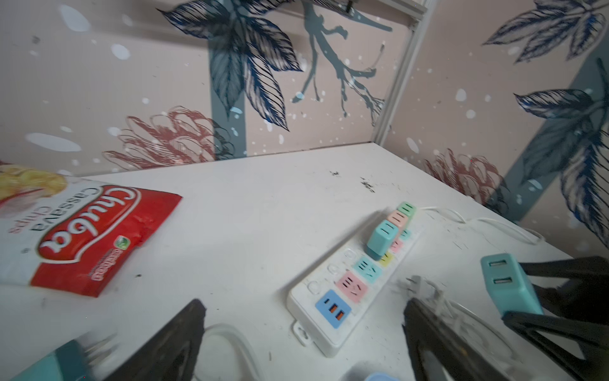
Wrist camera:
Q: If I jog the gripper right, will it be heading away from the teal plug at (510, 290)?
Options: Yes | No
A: No
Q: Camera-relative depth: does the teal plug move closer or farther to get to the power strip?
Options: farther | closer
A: farther
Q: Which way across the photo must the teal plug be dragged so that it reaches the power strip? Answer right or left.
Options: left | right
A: left
